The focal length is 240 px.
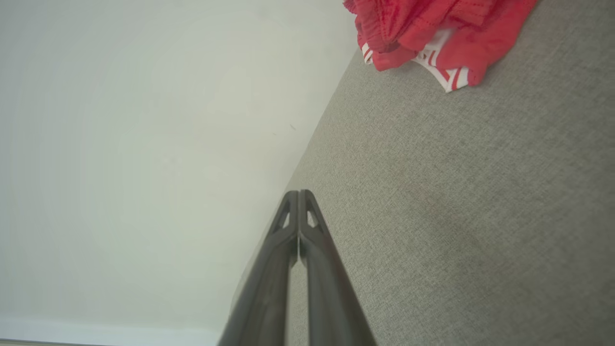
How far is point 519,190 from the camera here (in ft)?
0.391

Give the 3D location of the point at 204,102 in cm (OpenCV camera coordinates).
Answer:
(-22.8, -19.6, 51.4)

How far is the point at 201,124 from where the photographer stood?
539 mm

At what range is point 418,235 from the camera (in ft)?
0.546

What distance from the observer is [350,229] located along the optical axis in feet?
0.790

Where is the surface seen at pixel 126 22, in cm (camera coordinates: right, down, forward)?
(-33.3, -31.0, 41.2)

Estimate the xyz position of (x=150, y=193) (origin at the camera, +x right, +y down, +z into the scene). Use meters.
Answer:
(-0.420, 0.007, 0.618)

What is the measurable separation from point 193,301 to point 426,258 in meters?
0.944

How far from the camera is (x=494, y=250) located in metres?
0.123

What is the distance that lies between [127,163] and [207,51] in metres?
0.339

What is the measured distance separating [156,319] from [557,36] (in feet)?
3.965

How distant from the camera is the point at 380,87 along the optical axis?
0.887ft

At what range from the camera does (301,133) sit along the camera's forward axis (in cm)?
58.0

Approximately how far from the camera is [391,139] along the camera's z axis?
0.723 feet

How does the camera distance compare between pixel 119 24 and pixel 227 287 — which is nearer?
pixel 119 24

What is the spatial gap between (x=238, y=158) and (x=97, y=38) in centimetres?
34.4

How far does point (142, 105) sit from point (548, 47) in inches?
24.89

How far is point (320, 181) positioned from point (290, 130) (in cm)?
26.4

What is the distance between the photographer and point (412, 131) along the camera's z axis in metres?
0.197

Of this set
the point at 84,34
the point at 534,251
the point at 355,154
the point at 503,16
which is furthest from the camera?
the point at 84,34

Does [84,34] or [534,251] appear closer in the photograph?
[534,251]

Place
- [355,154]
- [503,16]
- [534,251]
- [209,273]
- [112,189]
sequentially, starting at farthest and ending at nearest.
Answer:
[209,273] > [112,189] > [355,154] > [503,16] > [534,251]
